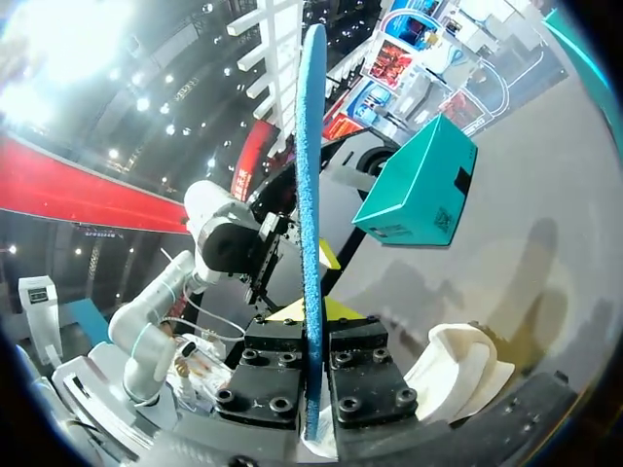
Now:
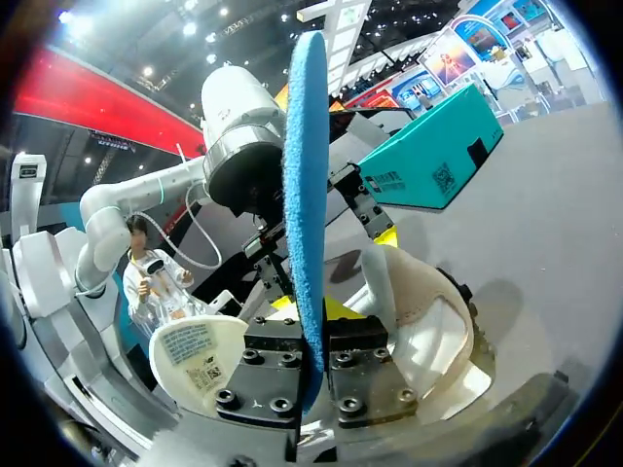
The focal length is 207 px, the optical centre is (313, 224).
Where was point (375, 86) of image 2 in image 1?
[329, 111]
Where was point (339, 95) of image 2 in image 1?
hidden
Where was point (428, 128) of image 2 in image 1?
[421, 183]
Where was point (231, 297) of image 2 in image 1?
hidden
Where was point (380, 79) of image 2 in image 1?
[331, 103]
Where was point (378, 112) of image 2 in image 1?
[344, 141]
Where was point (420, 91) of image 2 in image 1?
[372, 103]
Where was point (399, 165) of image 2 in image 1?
[404, 221]
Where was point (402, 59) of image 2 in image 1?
[346, 77]
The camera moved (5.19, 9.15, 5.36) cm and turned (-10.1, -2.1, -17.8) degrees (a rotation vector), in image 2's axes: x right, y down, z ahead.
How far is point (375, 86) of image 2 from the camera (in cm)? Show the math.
In image 1: (329, 111)
Lens distortion: too large to triangulate
Depth: about 590.1 cm
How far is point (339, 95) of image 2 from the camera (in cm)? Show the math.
In image 1: hidden, so can't triangulate
Depth: about 602.3 cm
